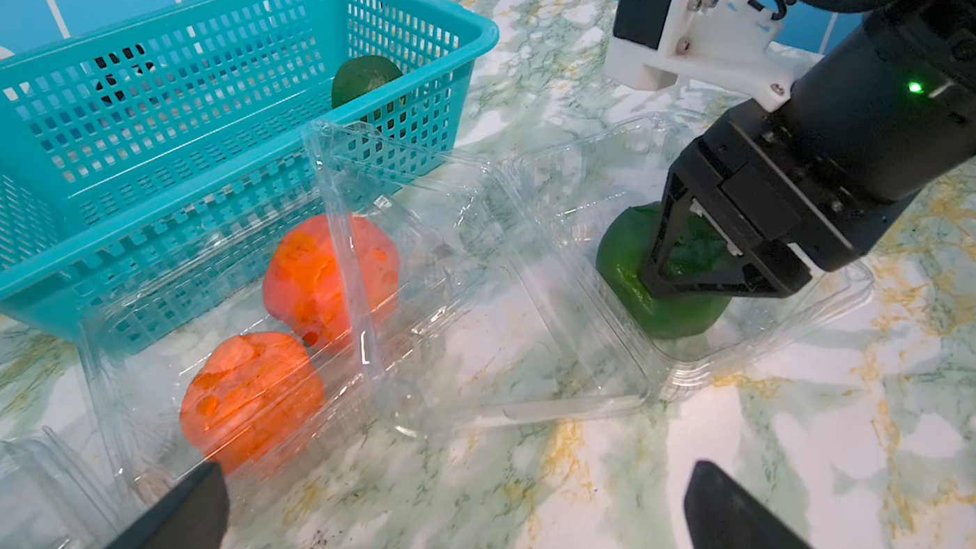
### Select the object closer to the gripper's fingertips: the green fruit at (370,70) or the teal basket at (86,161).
the green fruit

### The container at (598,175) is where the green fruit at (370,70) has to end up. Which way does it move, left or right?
right

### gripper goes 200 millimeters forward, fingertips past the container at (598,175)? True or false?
false

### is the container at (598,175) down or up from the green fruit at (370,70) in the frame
down

